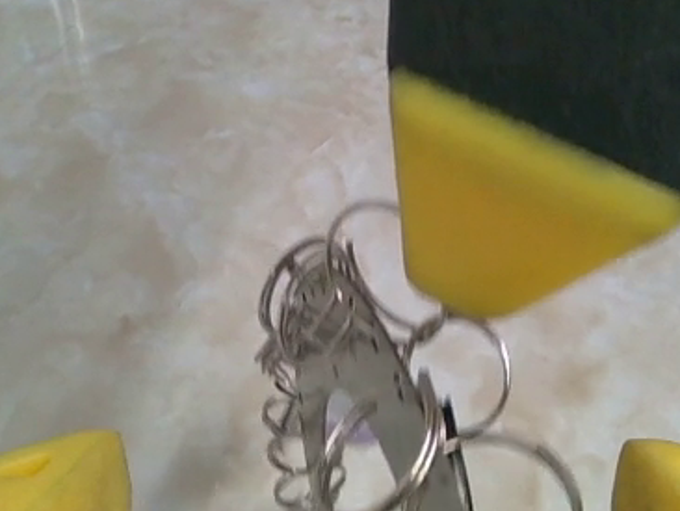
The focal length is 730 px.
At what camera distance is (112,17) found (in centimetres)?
52.5

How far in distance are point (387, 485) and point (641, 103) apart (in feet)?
0.85

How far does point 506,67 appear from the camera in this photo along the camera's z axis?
0.07 meters

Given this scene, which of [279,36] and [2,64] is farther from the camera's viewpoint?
[279,36]

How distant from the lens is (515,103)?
75mm

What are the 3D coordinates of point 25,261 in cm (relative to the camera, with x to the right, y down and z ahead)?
(-15.8, 0.2, 37.3)

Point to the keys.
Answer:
(352, 385)

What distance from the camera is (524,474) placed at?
12.17 inches

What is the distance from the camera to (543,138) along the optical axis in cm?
7.6

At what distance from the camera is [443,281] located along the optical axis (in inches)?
4.08

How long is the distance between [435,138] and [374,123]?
0.39 metres

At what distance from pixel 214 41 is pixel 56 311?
242mm

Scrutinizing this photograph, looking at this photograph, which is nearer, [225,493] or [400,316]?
[225,493]

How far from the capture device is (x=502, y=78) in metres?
0.07

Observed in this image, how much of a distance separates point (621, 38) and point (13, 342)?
13.00 inches

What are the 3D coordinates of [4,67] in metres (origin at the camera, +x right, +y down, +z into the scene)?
(-0.221, -0.124, 0.479)

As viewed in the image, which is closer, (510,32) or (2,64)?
(510,32)

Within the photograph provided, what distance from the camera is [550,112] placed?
7.4cm
